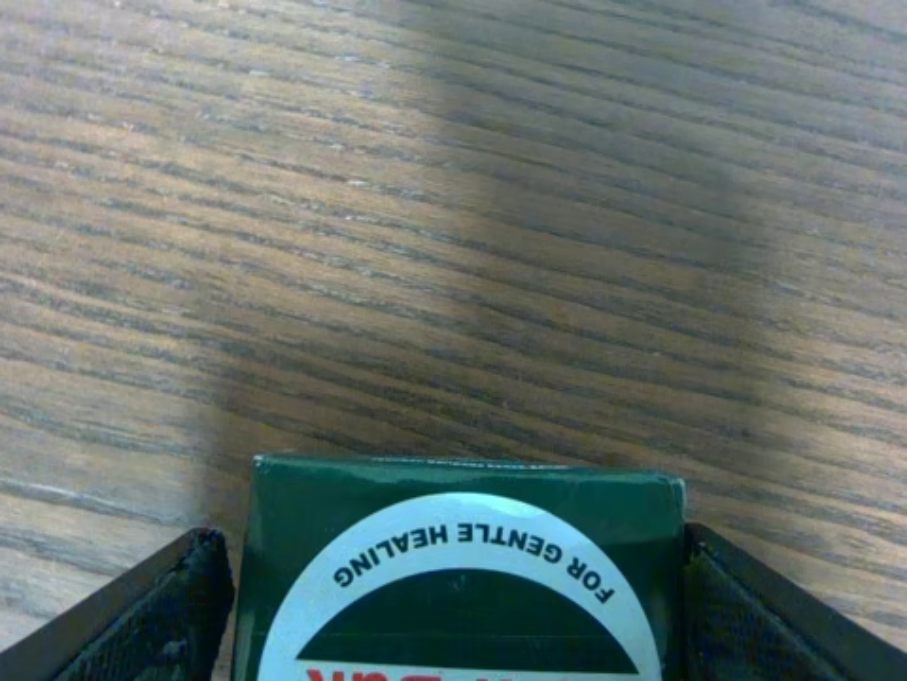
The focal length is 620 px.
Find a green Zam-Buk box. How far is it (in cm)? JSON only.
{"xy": [441, 570], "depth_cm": 8.2}
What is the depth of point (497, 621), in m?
0.08
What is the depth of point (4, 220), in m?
0.12
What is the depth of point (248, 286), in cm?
11.9
